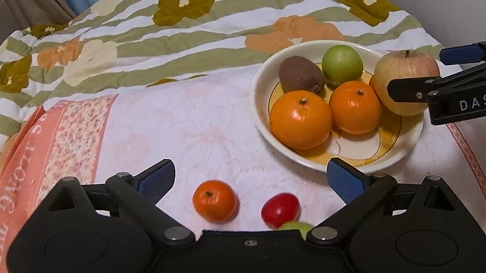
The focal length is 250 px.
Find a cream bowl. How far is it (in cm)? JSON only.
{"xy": [262, 114], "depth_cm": 26.2}
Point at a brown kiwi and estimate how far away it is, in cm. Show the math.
Position in the image: (300, 74)
Endpoints: (278, 74), (323, 75)
Apparent size = √((323 − 278)² + (75 − 74)²) = 45 px
Actual size ≈ 5.4 cm
Distance from the camera = focal length × actual size ÷ apparent size = 250 × 5.4 ÷ 45 = 30.0 cm
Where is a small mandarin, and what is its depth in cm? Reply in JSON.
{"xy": [214, 199], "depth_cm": 19.9}
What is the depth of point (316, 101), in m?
0.227
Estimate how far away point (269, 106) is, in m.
0.289
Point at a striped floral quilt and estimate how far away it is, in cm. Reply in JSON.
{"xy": [195, 32], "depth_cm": 75.2}
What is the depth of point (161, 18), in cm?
84.3
